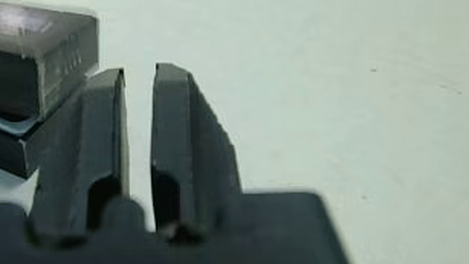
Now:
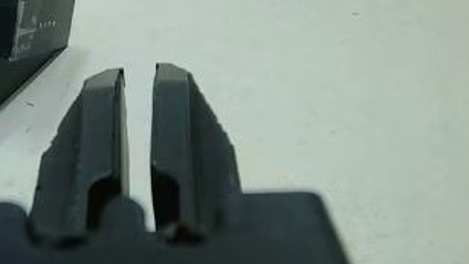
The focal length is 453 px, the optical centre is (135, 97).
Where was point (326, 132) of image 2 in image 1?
[350, 198]
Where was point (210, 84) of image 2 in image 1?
[237, 146]
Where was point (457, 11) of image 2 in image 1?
[465, 71]
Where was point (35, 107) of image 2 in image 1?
hidden
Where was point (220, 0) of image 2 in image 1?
[240, 56]
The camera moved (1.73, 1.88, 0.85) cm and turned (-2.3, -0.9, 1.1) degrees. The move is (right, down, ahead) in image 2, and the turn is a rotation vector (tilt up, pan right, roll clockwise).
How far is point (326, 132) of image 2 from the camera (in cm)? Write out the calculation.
Same point in image 1: (350, 198)
Lens distortion: small
Corrected for the turn = (350, 198) rotated by (2.3, 0.9, -1.1) degrees = (359, 176)
Parallax in y = 176 - 132 = 44 px
Pixels from centre = 176 - 97 = 79 px
Depth = (focal length × move down - pixels from centre × move ahead) / parallax = (453 × 1.88 - 79 × 0.85) / 44 = (851.64 - 67.15) / 44 = 784.49 / 44 = 17.8 cm
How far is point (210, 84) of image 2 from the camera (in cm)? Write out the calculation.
Same point in image 1: (237, 146)
Lens distortion: small
Corrected for the turn = (237, 146) rotated by (2.3, 0.9, -1.1) degrees = (245, 126)
Parallax in y = 126 - 84 = 42 px
Pixels from centre = 126 - 97 = 29 px
Depth = (focal length × move down - pixels from centre × move ahead) / parallax = (453 × 1.88 - 29 × 0.85) / 42 = (851.64 - 24.65) / 42 = 826.99 / 42 = 19.7 cm
